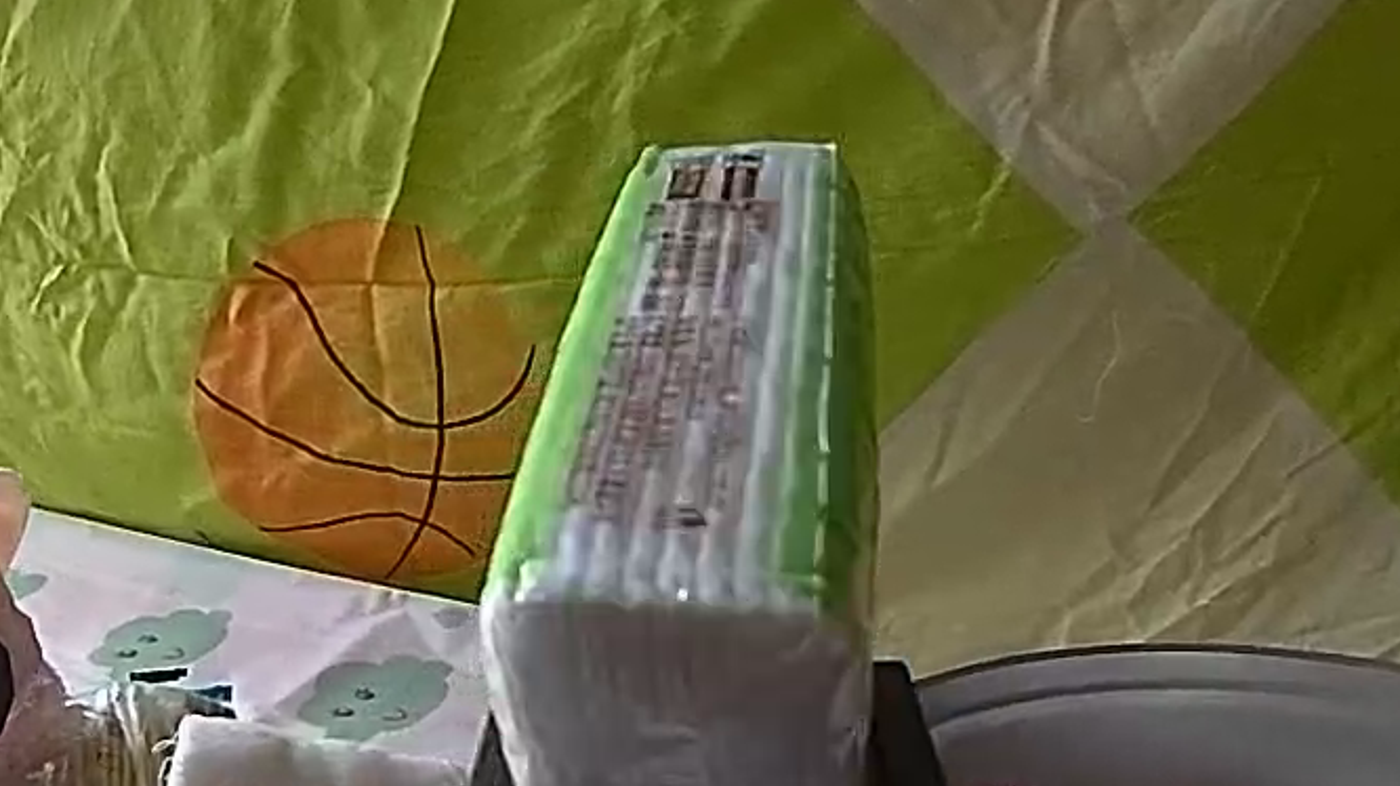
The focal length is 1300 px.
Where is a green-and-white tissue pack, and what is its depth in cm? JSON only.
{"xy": [673, 612], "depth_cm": 7.9}
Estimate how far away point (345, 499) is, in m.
0.480
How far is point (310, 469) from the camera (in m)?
0.476
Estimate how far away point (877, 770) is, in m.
0.103
